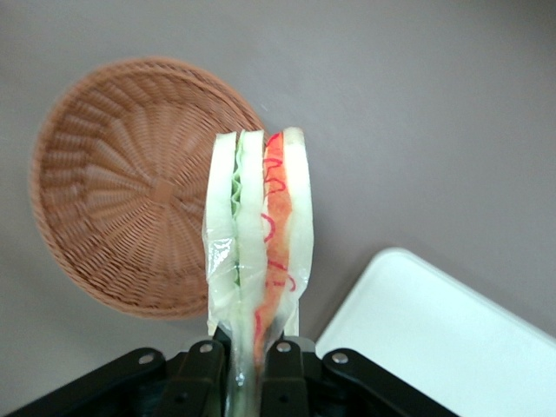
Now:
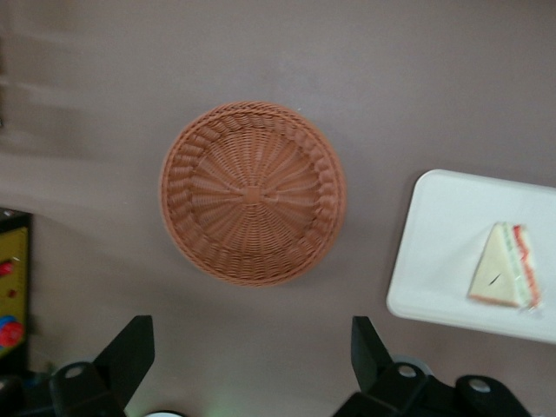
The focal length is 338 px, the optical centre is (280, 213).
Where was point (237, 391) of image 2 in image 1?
out of view
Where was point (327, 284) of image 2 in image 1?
hidden
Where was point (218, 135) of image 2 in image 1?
[147, 97]
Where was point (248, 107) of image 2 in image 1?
[191, 74]
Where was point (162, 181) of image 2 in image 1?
[43, 124]
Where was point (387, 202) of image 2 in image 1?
[331, 267]
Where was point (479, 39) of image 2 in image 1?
[517, 110]
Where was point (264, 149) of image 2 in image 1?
[200, 140]
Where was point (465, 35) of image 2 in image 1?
[502, 97]
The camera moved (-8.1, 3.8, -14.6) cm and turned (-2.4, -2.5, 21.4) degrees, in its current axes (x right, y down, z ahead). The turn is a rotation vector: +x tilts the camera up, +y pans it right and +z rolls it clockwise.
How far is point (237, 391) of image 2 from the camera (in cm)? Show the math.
Same point in image 1: out of view, so can't triangulate
Depth ≈ 66.3 cm
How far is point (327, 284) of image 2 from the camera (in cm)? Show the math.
Same point in image 1: hidden, so can't triangulate
Depth ≈ 60.8 cm
